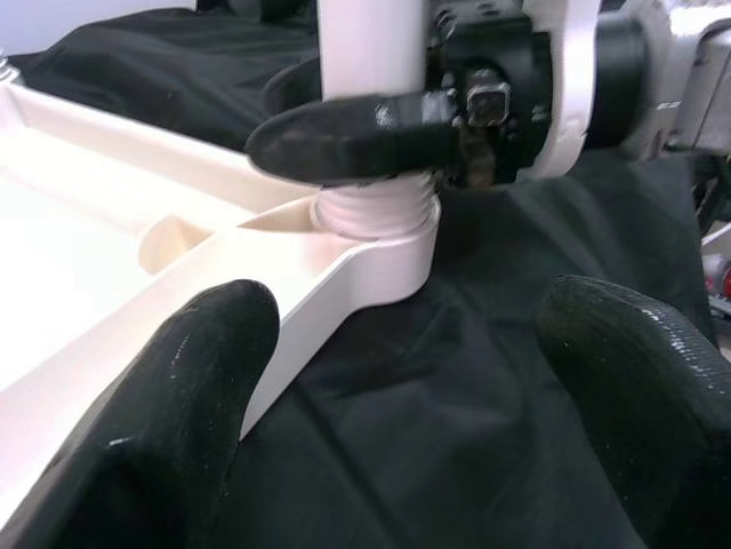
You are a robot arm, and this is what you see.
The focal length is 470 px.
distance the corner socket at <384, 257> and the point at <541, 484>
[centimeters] about 9.6 cm
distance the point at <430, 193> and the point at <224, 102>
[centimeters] about 19.9 cm
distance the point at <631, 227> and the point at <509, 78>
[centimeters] about 13.0 cm
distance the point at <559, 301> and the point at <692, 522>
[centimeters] about 4.1 cm
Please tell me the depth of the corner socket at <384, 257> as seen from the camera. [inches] about 7.3 in
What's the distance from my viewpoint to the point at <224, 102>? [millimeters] about 319 mm
